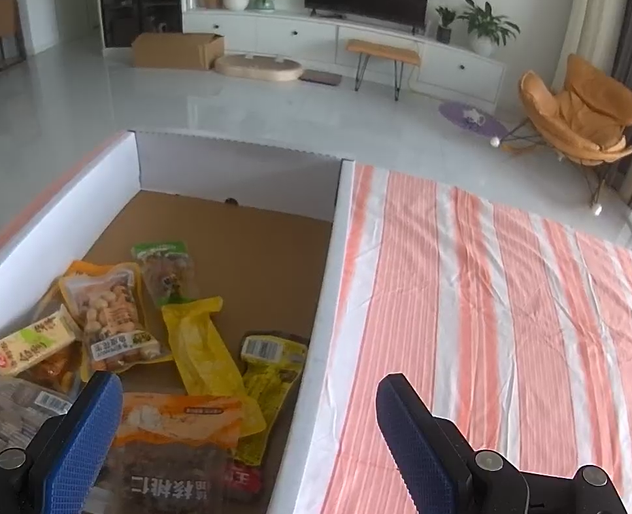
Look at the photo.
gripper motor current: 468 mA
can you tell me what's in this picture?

an open gripper is over a box of packaged snacks beside a striped cloth, with a living room in the background.

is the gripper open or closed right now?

the gripper is open, with its two fingers well apart.

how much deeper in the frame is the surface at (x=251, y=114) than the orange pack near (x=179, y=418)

It's 179.6 centimetres farther away.

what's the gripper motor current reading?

468 mA

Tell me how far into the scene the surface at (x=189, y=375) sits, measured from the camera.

I'd estimate 31.9 centimetres.

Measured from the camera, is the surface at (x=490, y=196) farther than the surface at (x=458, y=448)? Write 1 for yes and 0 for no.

1

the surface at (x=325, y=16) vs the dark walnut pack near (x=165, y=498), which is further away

The surface at (x=325, y=16) is deeper.

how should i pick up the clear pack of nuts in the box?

grip it gently by the edge of the packaging so the bag doesn't tear or the nuts get crushed.

